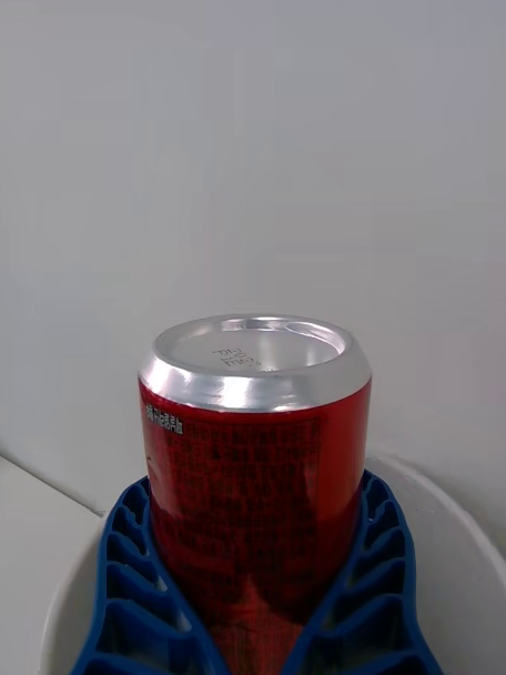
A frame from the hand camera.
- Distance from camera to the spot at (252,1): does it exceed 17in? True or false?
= false
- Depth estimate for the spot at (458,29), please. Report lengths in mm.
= 157
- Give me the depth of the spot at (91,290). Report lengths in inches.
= 14
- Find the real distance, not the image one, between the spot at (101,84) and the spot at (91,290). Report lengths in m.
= 0.15
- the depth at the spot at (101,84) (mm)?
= 267
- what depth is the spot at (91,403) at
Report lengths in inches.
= 17
